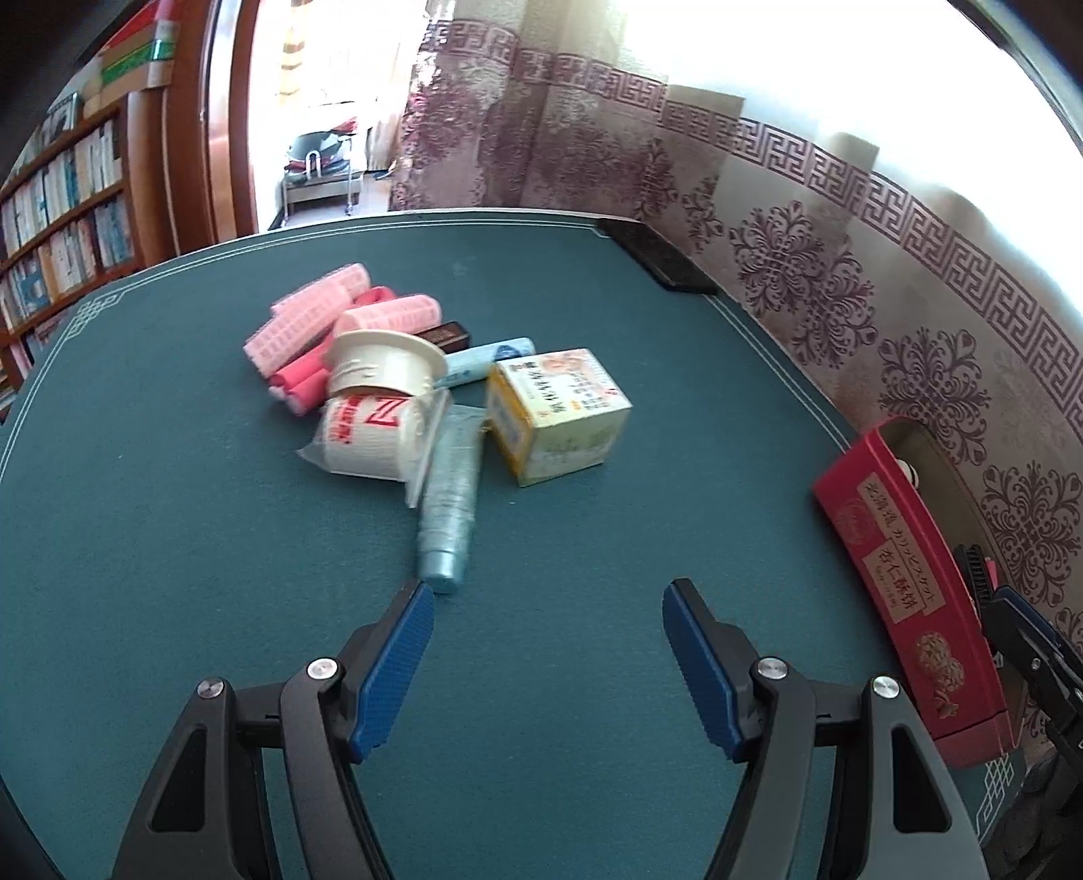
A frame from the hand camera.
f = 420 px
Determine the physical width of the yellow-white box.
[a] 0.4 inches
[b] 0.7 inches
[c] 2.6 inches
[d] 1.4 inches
c
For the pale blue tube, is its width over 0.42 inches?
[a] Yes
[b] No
a
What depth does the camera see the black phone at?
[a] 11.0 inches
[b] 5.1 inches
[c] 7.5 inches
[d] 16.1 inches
d
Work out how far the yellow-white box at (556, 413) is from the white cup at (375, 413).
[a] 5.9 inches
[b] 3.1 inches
b
